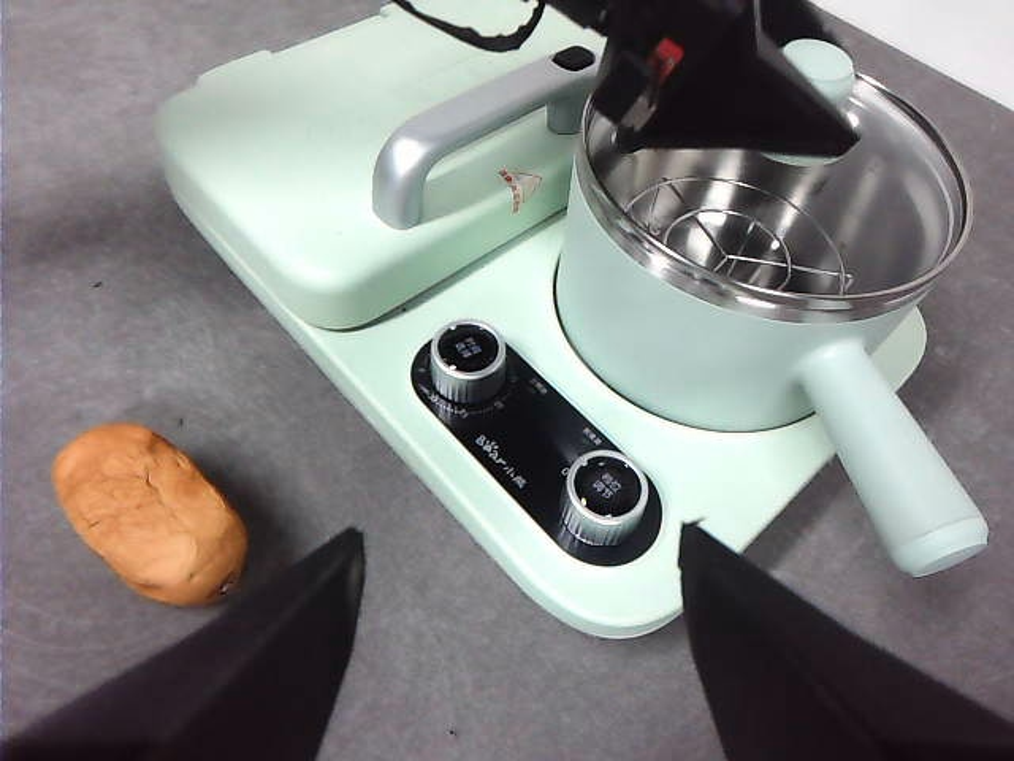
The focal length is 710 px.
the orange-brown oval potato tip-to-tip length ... 3.7 inches
